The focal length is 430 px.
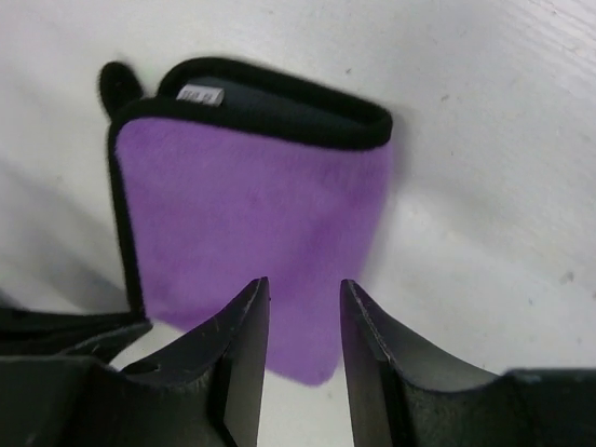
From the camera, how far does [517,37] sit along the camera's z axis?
0.163 m

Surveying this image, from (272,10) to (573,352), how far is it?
0.719ft

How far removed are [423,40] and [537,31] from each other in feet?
0.138

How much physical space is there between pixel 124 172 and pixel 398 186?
141mm

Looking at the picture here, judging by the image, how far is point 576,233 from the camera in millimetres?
183

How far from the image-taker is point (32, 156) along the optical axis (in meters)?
0.283

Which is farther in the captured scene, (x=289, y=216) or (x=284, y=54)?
(x=289, y=216)

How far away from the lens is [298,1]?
186 millimetres

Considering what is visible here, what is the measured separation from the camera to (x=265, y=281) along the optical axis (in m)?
0.139

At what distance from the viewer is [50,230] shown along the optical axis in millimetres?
308

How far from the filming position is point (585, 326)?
19.8 centimetres

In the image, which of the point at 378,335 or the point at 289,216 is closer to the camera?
the point at 378,335

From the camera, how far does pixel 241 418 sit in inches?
3.45

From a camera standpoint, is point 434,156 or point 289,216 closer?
point 434,156

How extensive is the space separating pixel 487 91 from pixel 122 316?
255mm

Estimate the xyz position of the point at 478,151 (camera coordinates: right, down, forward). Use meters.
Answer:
(0.079, -0.031, 0.185)

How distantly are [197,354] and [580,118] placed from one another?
0.171 m

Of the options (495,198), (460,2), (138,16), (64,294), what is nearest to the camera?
(460,2)

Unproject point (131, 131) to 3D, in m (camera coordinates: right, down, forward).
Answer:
(-0.081, -0.045, 0.208)

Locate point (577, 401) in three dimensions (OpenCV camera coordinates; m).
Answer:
(0.021, 0.014, 0.031)

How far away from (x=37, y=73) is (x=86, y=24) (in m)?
0.052

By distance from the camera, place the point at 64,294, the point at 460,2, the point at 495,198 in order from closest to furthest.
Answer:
the point at 460,2 < the point at 495,198 < the point at 64,294

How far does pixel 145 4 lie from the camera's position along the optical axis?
8.36 inches
